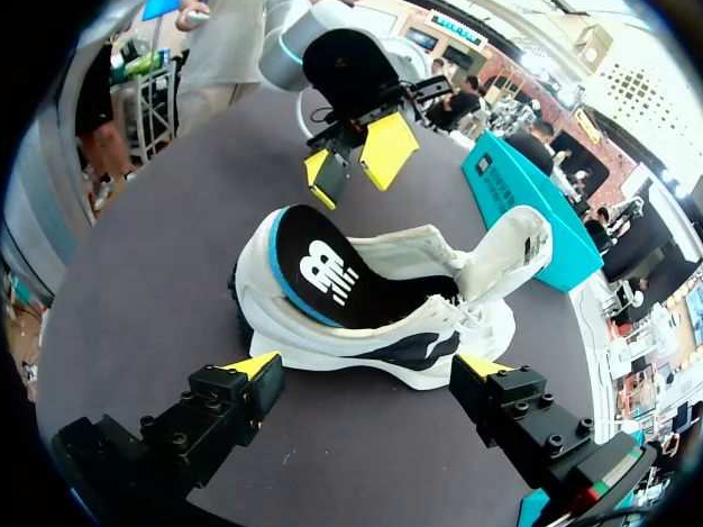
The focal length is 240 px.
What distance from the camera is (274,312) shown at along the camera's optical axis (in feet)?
0.42

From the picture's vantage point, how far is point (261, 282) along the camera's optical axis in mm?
119

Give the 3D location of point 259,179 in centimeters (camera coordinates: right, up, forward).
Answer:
(-13.3, 12.1, 30.8)

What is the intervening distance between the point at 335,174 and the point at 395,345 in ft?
0.38

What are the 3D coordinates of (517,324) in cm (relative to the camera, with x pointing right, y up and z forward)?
(25.9, -9.5, 29.7)

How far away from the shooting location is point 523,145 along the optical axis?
128.5 cm

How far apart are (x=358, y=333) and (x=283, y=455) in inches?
5.08

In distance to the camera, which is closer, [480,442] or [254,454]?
[254,454]

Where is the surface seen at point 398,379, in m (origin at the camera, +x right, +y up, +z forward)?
(0.044, -0.111, 0.205)

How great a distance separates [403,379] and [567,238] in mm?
387

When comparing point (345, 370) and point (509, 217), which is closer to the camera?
point (509, 217)

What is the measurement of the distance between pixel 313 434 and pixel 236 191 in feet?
0.97

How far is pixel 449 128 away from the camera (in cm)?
242.6

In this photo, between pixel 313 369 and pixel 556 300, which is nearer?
pixel 313 369

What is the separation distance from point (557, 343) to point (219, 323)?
53.7cm

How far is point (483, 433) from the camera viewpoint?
2.51 inches

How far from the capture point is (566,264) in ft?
1.12

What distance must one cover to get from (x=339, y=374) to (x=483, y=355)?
5.48 inches

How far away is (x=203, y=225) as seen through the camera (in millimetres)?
238

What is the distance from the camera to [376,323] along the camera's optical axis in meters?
0.15

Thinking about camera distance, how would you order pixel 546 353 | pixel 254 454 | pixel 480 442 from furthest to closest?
pixel 546 353
pixel 480 442
pixel 254 454

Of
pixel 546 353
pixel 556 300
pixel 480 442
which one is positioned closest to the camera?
pixel 480 442

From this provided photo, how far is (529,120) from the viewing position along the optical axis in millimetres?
2797
